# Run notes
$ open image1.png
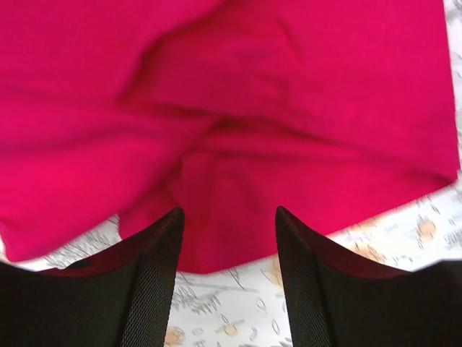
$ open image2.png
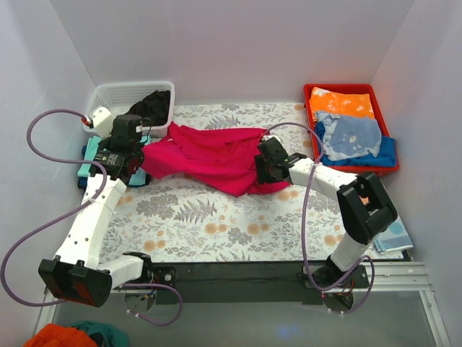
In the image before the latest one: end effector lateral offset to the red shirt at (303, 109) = right: 4 cm
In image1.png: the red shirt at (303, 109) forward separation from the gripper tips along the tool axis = 6 cm
